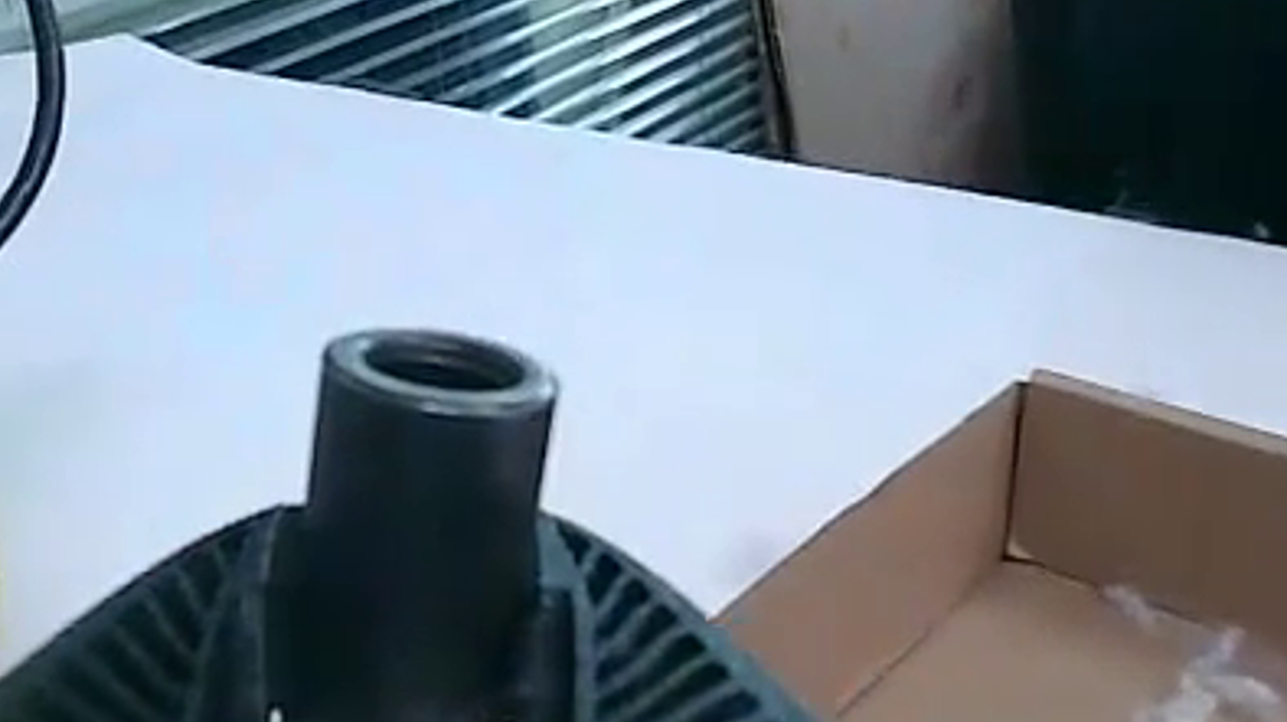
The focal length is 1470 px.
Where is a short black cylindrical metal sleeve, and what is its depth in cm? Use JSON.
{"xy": [426, 455], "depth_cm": 10.4}
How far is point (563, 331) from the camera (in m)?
0.400
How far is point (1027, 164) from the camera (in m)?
1.153
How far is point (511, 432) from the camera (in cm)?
10.5
